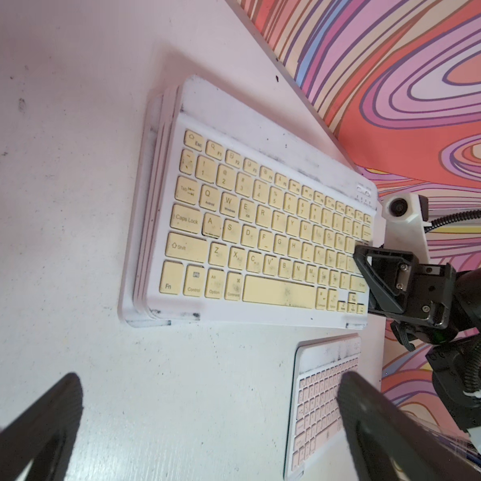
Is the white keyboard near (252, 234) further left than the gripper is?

No.

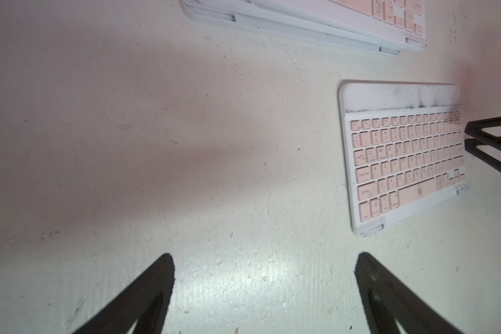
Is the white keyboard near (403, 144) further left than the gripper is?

No.

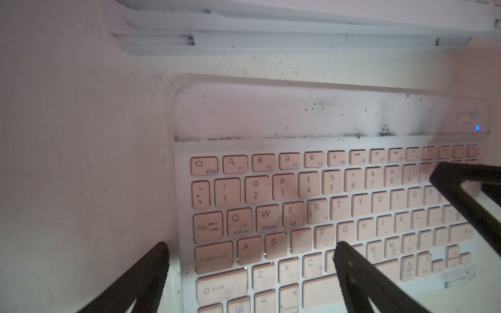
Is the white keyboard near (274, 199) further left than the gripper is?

No.

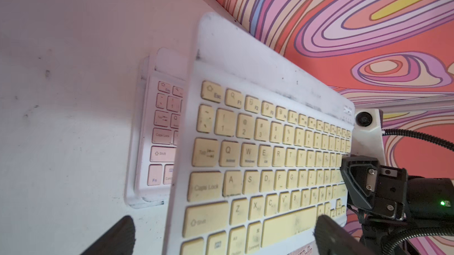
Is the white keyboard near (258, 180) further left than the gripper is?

No.

